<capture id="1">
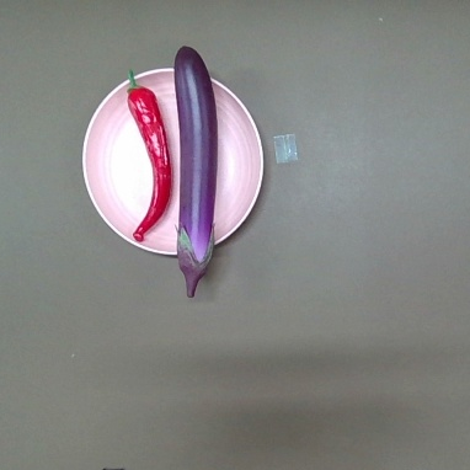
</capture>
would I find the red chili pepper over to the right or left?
Left
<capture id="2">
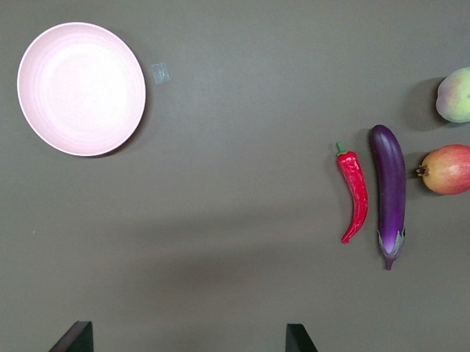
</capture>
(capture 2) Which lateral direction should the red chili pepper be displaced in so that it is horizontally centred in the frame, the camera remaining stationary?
Left
